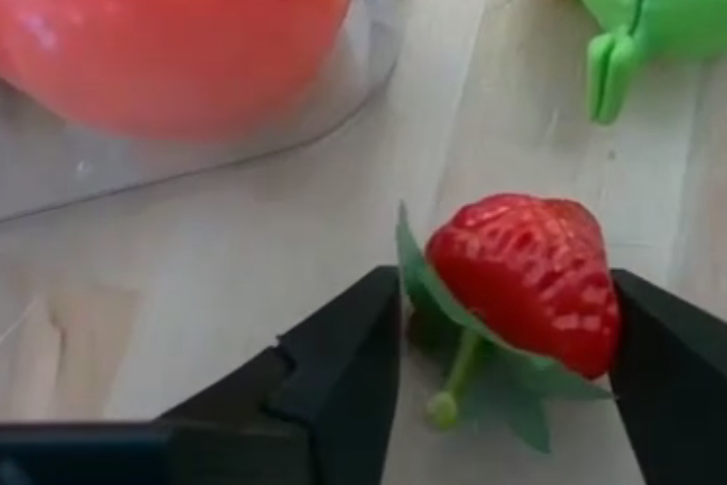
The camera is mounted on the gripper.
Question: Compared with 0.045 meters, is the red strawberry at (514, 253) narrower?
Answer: Yep

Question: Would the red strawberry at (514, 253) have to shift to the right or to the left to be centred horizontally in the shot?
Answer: left

